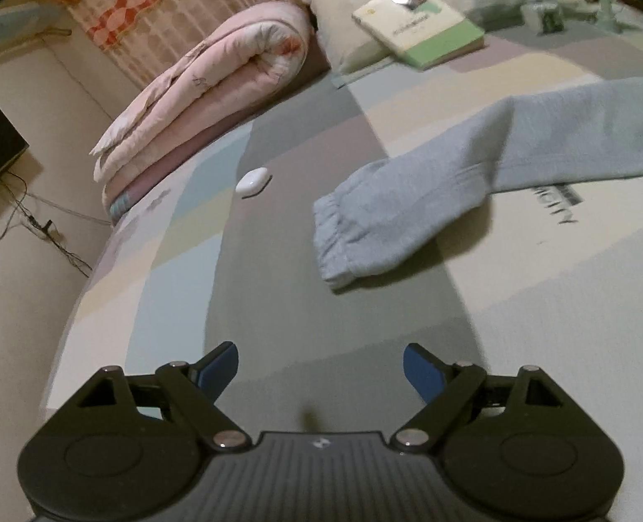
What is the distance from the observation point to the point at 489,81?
13.31 inches

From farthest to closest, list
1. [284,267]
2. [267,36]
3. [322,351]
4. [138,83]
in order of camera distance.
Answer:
[138,83], [267,36], [284,267], [322,351]

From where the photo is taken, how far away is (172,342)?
12.68 inches

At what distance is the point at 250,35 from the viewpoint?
56.6 centimetres

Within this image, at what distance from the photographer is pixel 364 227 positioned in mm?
223

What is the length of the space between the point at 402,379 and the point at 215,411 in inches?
5.41

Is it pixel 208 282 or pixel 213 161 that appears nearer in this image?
pixel 208 282

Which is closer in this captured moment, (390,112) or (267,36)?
(390,112)

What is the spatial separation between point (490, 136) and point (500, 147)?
1.6 cm

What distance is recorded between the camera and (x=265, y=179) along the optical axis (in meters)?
0.431

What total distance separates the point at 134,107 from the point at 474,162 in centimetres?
94.0

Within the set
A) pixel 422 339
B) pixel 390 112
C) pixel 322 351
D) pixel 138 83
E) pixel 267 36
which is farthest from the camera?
pixel 138 83

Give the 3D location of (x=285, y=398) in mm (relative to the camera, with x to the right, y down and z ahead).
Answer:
(-26, 100, 209)

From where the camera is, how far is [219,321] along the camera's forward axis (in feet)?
0.986

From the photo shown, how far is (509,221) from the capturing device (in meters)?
0.202

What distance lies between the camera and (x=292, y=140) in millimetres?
494

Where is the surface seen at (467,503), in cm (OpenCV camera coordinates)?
(2.4, 3.9, 3.5)

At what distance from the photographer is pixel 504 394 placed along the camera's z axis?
81mm

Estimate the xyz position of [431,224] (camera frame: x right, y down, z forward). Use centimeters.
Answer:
(7.2, -2.5, 19.6)

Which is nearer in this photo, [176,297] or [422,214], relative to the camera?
[422,214]

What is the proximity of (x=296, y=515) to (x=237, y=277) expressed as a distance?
30.5cm

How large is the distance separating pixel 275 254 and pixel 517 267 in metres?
0.227

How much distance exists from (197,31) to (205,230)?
6.827 feet
